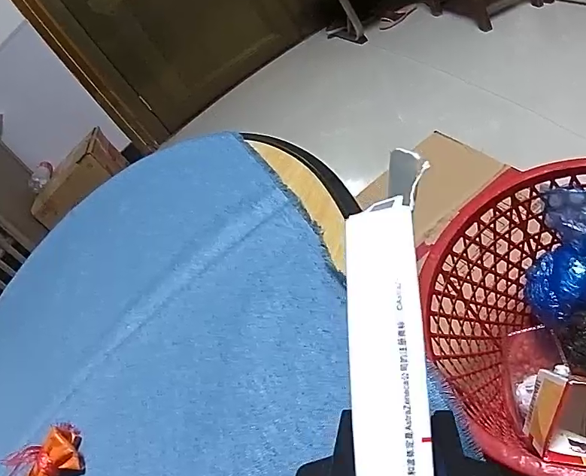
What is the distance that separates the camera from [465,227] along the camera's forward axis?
32.1 centimetres

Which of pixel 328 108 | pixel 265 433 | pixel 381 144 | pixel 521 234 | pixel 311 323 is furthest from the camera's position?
pixel 328 108

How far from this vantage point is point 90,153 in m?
2.085

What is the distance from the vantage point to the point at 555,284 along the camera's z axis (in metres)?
0.307

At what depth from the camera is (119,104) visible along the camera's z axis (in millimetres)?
2412

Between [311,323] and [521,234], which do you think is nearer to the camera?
[311,323]

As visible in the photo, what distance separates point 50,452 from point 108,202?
39.2 centimetres

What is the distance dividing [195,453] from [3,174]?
2.354 metres

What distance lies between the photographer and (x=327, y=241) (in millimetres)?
310

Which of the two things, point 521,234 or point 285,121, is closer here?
point 521,234

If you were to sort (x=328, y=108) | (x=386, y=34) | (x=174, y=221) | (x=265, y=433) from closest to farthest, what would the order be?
1. (x=265, y=433)
2. (x=174, y=221)
3. (x=328, y=108)
4. (x=386, y=34)

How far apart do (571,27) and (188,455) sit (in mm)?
1831

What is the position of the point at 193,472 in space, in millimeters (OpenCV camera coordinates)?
(-65, 136, 248)

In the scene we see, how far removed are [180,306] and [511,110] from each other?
1.243 m

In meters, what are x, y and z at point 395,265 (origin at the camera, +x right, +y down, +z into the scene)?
(0.021, 0.006, 0.094)

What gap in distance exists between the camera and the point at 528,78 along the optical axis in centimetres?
131.6

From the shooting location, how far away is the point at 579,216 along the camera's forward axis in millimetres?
299

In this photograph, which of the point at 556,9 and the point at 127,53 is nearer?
the point at 556,9

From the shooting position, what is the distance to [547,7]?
61.64 inches

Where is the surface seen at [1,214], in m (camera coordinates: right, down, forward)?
(-1.376, -0.159, 1.847)

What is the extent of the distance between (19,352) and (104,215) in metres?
0.215

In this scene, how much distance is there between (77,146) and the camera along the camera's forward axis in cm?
236.7

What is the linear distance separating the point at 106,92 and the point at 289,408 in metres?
2.528
